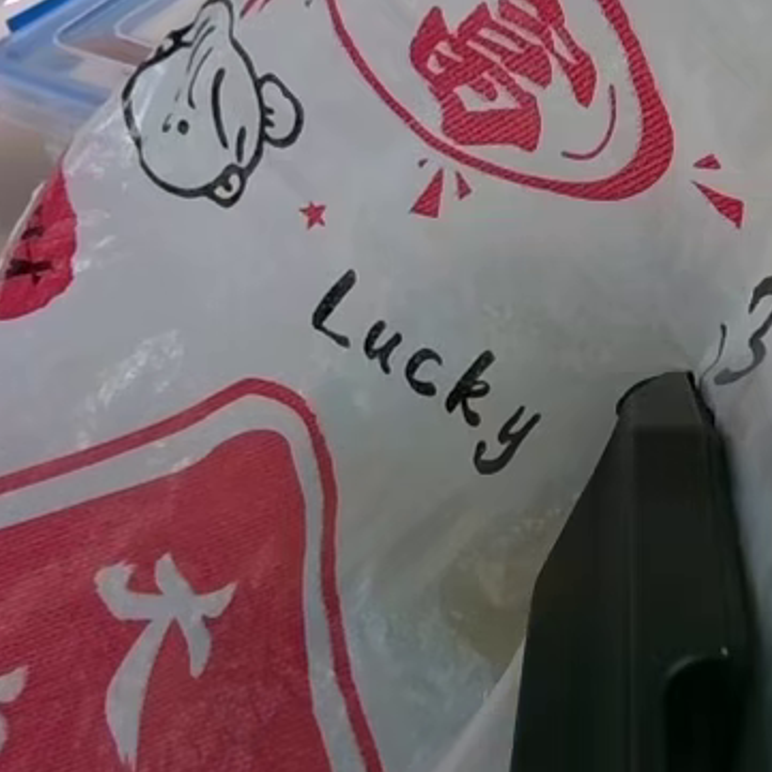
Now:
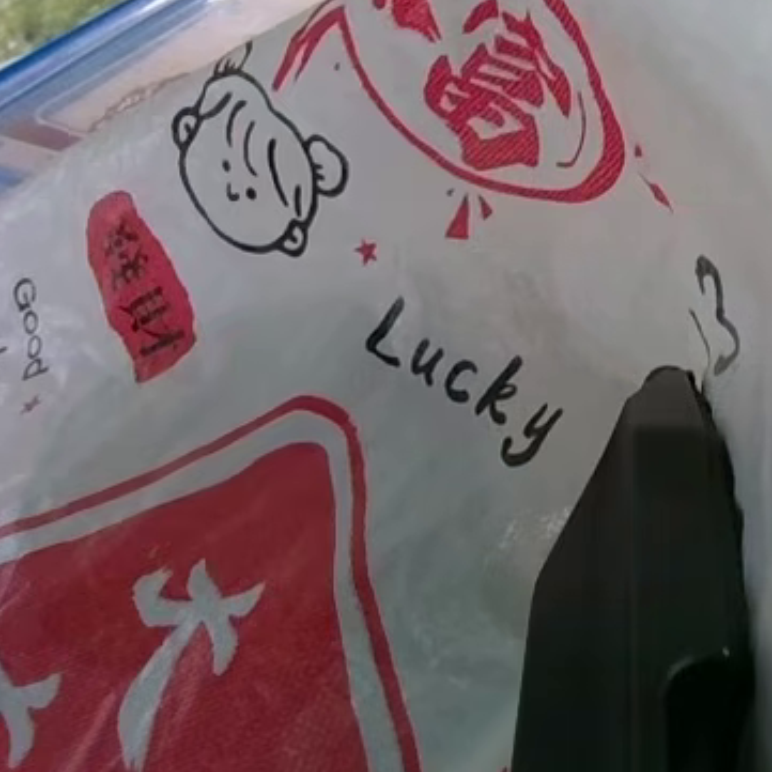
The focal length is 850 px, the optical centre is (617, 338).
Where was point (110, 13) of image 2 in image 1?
out of view
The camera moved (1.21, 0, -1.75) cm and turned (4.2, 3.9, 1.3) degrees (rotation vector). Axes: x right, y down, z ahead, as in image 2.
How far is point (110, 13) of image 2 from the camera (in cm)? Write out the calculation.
Same point in image 1: out of view, so can't triangulate
Depth ≈ 33.8 cm
